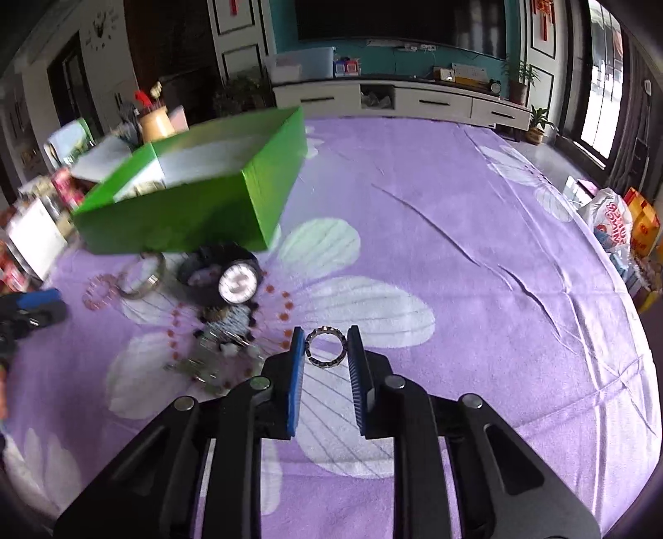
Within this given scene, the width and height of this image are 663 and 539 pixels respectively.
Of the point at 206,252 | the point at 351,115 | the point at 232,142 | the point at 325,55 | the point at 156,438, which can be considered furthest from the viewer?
the point at 351,115

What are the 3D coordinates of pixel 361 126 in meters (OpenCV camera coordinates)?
(0.062, -0.261, 0.411)

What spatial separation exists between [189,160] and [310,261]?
31.3 centimetres

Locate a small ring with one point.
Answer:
(325, 348)

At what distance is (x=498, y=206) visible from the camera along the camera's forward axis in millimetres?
228

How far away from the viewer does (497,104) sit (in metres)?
1.300

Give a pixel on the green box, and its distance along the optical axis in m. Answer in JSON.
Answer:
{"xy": [199, 212], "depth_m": 0.177}

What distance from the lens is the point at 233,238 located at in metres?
0.196

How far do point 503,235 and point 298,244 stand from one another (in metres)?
0.189

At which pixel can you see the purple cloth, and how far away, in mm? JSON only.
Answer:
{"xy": [456, 248], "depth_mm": 192}

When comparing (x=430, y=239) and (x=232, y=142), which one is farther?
(x=232, y=142)

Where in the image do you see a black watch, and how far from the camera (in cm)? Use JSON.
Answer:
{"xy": [223, 280], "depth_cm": 15.3}

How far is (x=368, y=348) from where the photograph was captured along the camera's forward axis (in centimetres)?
14.5

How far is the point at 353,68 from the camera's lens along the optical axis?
1.377 m

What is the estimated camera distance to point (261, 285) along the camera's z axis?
185mm

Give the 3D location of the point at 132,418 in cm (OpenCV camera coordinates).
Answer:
(-13.5, 10.3, 11.4)

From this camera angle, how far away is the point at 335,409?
122 millimetres

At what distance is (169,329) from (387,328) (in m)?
0.158

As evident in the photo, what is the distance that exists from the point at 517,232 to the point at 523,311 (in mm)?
98

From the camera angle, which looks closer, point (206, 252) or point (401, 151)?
point (206, 252)

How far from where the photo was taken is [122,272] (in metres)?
0.210
